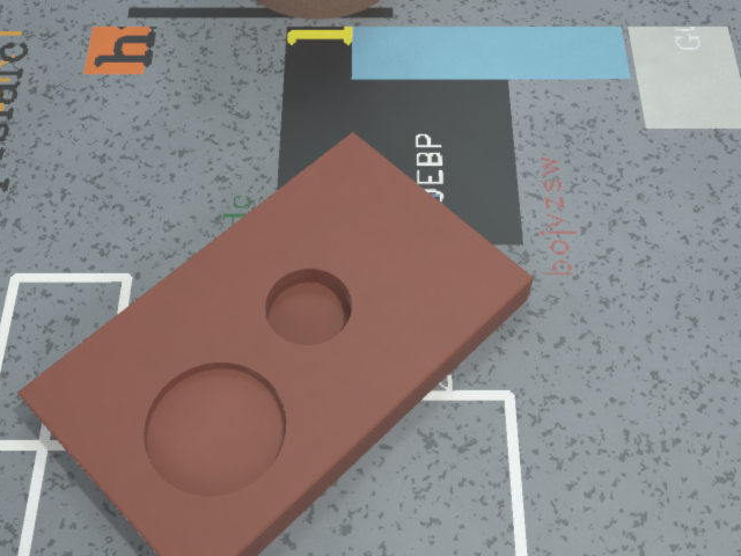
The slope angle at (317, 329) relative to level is 0 deg.
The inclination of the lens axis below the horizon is 60 deg.
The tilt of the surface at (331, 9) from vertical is 0 deg.
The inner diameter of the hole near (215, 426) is 3.5 cm.
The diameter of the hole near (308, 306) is 2.3 cm.
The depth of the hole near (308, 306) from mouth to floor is 0.7 cm.
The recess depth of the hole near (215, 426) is 0.4 cm.
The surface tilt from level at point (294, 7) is 90 deg.
